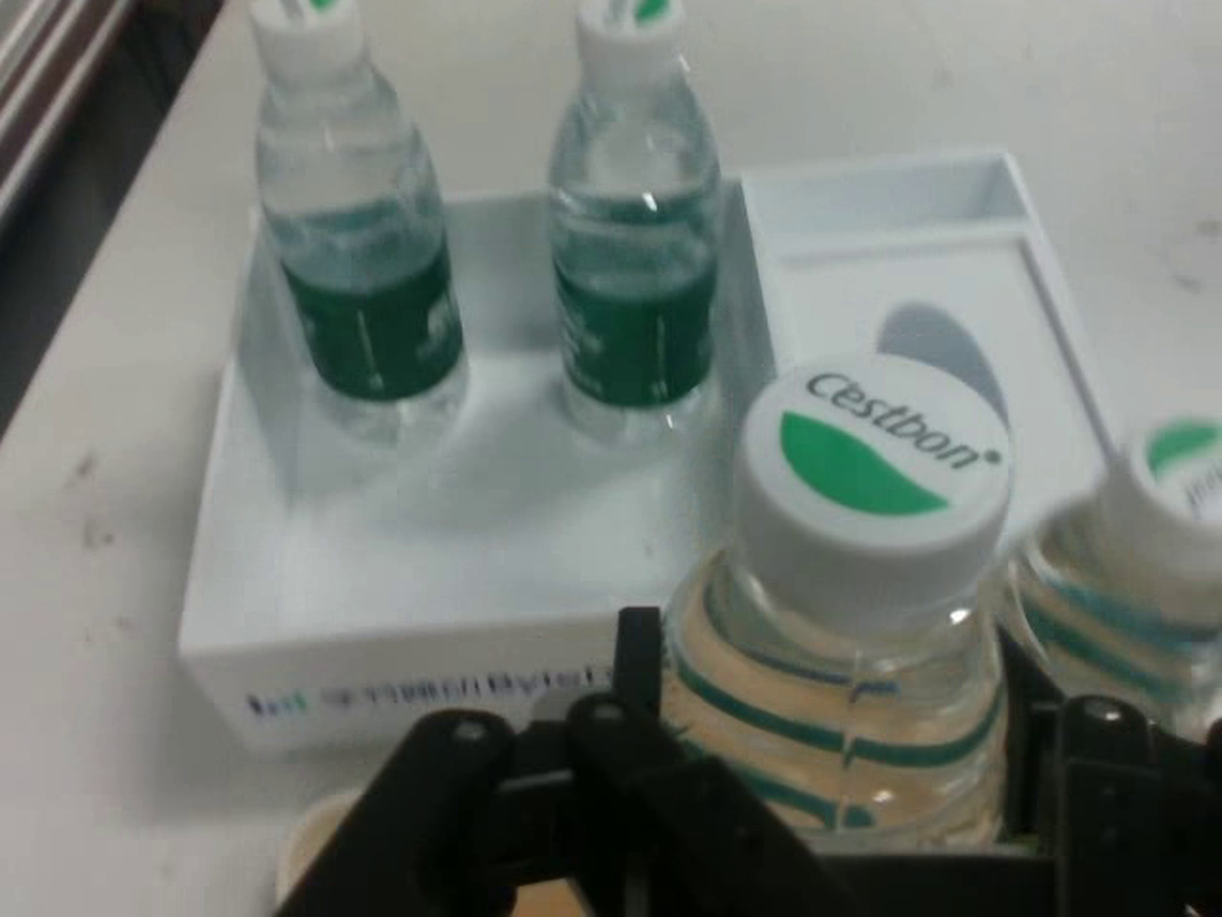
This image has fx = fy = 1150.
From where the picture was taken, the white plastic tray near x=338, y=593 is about 0.44 meters away.
